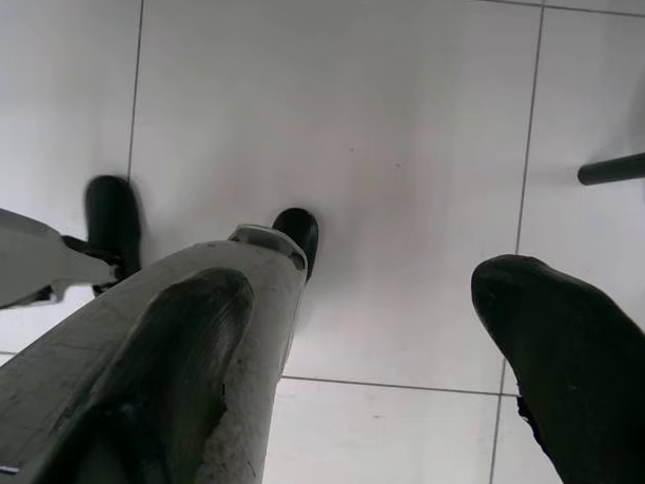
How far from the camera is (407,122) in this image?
580 millimetres

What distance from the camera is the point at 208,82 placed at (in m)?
0.582

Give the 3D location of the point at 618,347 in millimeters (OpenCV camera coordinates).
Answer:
(44, 16, 63)

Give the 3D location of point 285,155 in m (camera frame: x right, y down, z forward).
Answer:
(-0.051, -0.117, 0.580)

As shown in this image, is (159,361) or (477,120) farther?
(477,120)

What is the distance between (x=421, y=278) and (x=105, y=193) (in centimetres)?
43.6

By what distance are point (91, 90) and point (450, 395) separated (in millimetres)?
660

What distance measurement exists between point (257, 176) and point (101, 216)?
208 mm

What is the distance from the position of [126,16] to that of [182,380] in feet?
2.149

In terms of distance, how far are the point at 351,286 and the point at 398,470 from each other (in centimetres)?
28.0

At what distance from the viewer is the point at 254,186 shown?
0.580 metres

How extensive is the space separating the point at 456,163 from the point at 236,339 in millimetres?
541

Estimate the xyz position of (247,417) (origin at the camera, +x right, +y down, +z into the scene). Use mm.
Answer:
(-19, 44, 109)

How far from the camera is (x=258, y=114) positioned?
580 millimetres

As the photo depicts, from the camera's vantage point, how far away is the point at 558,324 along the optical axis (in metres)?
0.072

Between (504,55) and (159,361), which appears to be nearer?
(159,361)

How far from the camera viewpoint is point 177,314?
0.073 m

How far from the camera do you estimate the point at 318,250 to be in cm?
58.7

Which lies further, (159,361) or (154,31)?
(154,31)

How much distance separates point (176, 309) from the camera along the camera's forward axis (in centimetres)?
7.4

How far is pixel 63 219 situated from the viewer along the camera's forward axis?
587 millimetres
